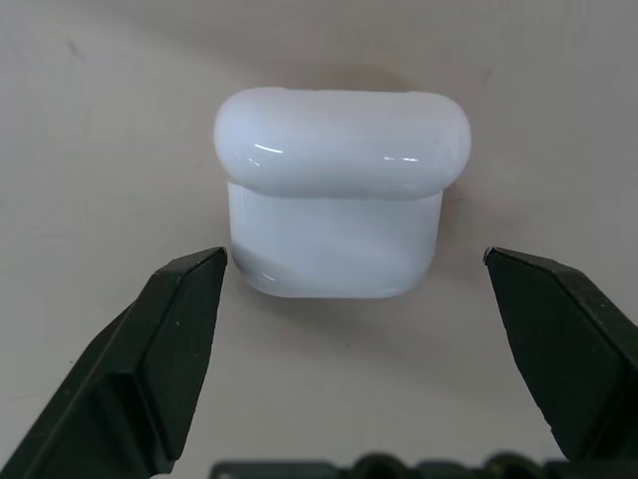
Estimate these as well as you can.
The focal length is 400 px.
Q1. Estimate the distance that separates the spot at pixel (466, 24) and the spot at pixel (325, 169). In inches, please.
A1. Around 2.1 in, point to point.

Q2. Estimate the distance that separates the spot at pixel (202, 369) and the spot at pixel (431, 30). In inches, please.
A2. Around 3.7 in, point to point.

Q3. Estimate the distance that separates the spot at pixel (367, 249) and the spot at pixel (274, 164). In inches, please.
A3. Around 1.2 in, point to point.

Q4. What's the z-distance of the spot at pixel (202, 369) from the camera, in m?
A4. Depth: 0.082 m.

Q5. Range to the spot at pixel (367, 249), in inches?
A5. About 3.6 in from the camera.

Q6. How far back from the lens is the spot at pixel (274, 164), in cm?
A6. About 7.4 cm.

